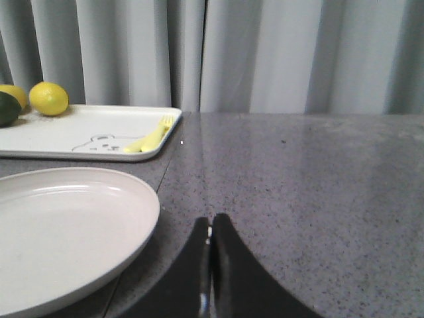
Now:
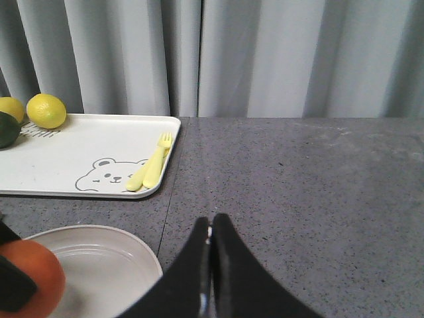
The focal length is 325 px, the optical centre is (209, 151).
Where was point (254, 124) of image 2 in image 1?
[255, 117]
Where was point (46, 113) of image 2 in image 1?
[47, 97]
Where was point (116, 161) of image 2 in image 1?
[115, 137]
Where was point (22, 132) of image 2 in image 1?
[22, 117]
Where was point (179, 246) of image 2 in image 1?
[176, 194]
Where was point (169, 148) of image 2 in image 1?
[168, 129]
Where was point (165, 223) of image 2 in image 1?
[162, 178]
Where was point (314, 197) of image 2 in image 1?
[319, 163]
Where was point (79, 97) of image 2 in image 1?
[83, 92]
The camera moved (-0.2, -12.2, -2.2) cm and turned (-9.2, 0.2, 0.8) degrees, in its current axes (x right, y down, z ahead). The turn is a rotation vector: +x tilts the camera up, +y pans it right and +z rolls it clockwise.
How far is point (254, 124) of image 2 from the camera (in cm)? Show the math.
Same point in image 1: (255, 117)
Lens distortion: small
Without the rotation = (255, 117) rotated by (9.2, -0.2, -0.8) degrees = (254, 62)
Parallax in y = 62 − 124 = -62 px
Pixels from centre = 62 − 151 = -89 px
Depth = (focal length × move down − pixels from centre × move ahead) ÷ parallax = (325 × (-12.2) − (-89) × (-2.2)) ÷ (-62) = (-3965 − 195.8) ÷ (-62) = -4160.8 ÷ (-62) = 67.1 cm
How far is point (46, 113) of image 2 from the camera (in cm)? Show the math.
Same point in image 1: (47, 97)
Lens distortion: small
Without the rotation = (47, 97) rotated by (9.2, -0.2, -0.8) degrees = (38, 44)
Parallax in y = 44 − 113 = -69 px
Pixels from centre = 44 − 151 = -107 px
Depth = (focal length × move down − pixels from centre × move ahead) ÷ parallax = (325 × (-12.2) − (-107) × (-2.2)) ÷ (-69) = (-3965 − 235.4) ÷ (-69) = -4200.4 ÷ (-69) = 60.9 cm
